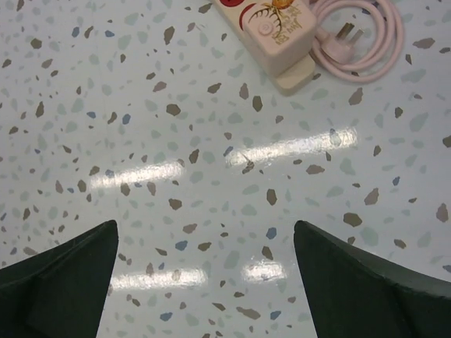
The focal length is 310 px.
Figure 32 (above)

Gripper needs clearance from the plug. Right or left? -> Left
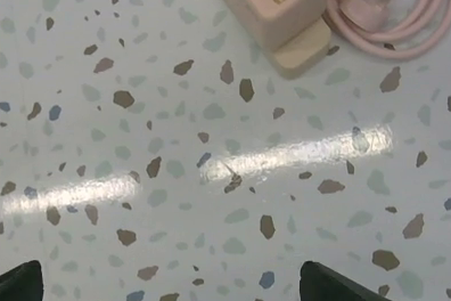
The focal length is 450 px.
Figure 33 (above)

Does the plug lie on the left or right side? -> Right
